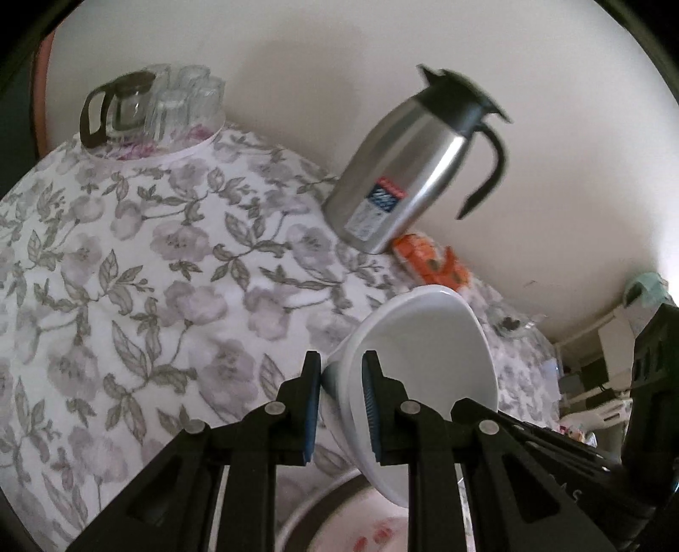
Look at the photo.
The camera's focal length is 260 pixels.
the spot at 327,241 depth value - 354 mm
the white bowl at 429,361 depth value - 166 mm
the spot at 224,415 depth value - 196 mm
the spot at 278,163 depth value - 392 mm
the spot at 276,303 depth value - 274 mm
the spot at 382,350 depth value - 175 mm
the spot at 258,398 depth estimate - 218 mm
